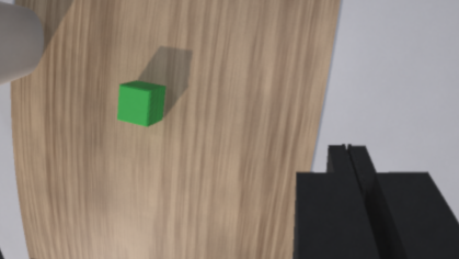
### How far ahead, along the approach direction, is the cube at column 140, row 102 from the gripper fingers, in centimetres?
8.1

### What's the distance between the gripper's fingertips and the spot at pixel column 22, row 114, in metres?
0.260

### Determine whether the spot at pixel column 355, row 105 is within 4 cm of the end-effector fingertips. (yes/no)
no

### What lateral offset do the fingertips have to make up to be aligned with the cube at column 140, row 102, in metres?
0.103 to the left

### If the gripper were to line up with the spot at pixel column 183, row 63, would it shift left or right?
left

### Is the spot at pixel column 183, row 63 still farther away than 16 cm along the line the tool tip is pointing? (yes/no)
no

